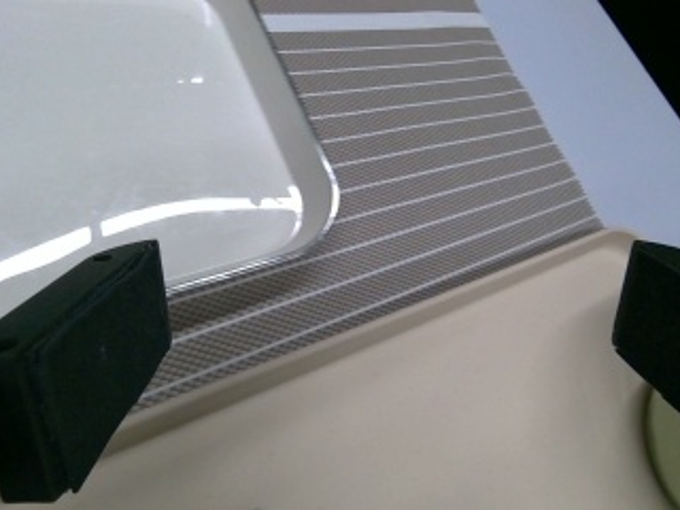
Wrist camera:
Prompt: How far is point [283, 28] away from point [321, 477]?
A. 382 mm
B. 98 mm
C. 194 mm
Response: C

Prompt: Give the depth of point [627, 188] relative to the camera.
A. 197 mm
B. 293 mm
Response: B

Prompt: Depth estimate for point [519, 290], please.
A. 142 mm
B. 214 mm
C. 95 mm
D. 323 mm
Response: B

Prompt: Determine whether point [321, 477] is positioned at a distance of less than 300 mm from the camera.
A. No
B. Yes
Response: B

